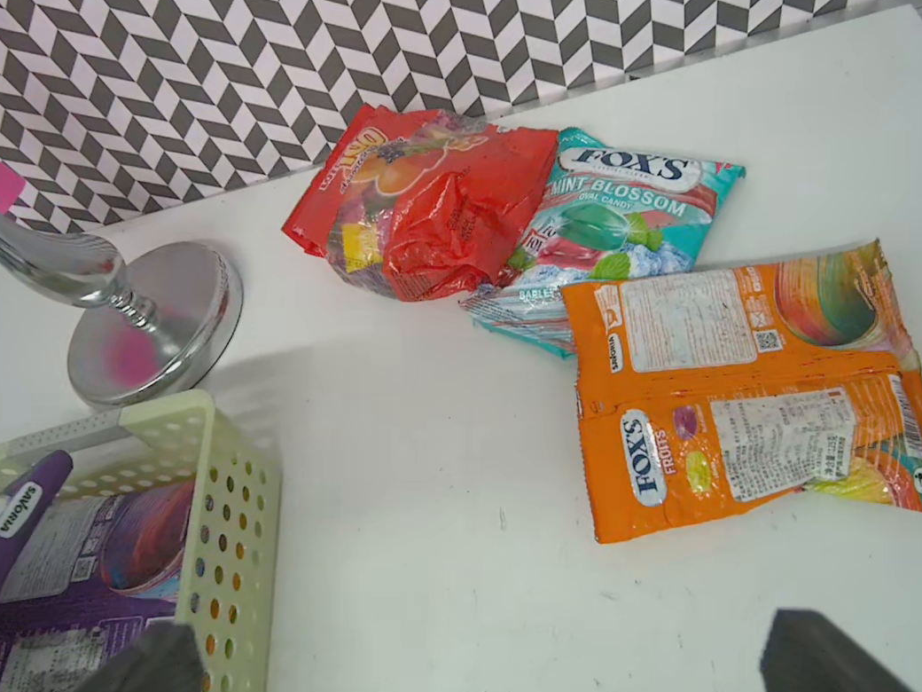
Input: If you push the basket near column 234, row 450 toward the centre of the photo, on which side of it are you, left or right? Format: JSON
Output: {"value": "left"}
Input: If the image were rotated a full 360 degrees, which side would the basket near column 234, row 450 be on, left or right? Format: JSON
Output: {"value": "left"}
